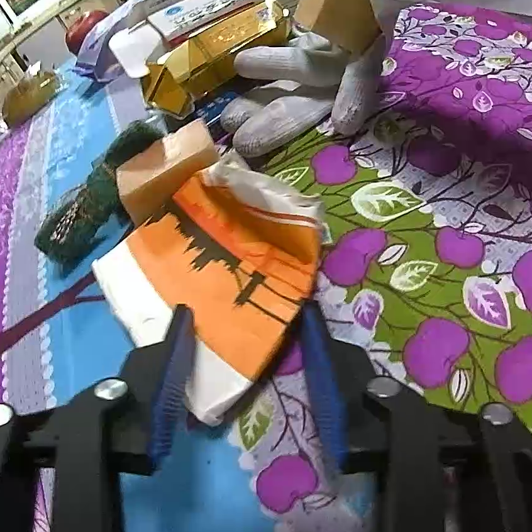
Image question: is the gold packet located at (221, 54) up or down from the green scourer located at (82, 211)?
Up
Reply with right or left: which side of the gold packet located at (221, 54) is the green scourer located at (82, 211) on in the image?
Left
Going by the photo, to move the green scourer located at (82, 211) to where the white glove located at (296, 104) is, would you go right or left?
Right
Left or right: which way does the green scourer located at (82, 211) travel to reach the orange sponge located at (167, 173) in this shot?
Right
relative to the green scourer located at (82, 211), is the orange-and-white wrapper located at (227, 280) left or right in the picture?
Right
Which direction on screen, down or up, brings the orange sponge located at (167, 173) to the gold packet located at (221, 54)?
Up
